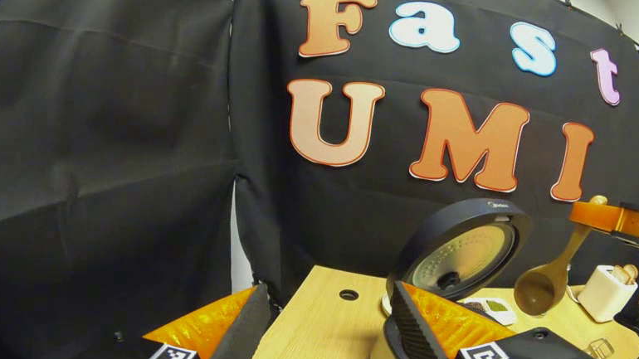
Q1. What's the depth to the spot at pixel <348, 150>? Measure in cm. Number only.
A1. 85.7

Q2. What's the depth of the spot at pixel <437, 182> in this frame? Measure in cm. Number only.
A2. 77.0

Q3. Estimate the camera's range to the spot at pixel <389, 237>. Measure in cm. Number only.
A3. 86.4

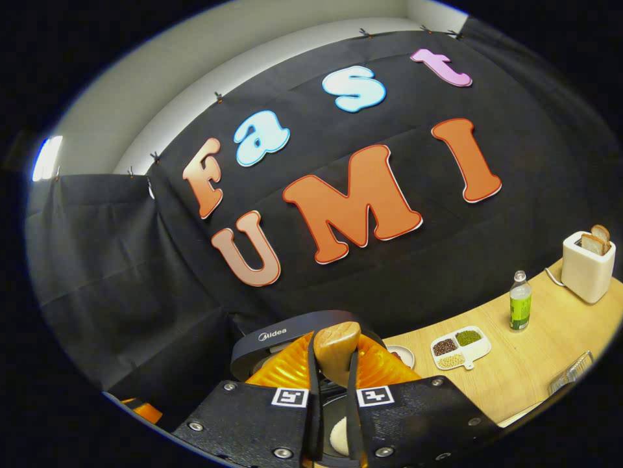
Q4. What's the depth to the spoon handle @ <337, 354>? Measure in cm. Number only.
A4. 10.2

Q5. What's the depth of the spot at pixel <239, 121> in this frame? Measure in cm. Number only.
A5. 69.8

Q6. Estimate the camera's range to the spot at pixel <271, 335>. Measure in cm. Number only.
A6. 20.8

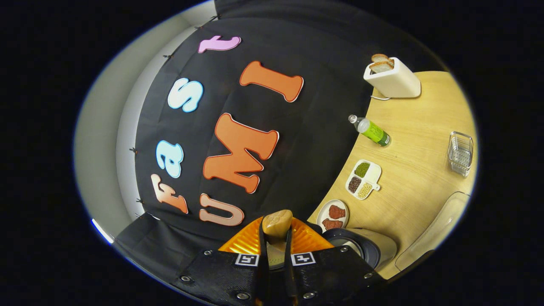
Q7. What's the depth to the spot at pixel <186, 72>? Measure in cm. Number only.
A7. 50.2

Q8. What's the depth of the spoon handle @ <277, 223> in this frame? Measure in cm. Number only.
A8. 10.0

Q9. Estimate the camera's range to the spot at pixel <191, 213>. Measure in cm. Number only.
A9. 76.0

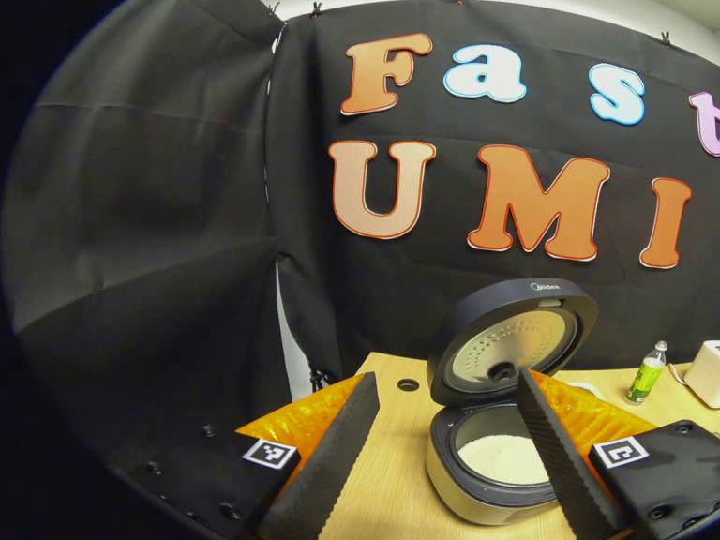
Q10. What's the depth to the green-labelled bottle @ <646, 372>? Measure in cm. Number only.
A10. 41.5

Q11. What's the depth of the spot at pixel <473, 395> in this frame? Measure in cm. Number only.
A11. 38.0

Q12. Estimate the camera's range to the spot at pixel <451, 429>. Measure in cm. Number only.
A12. 34.9

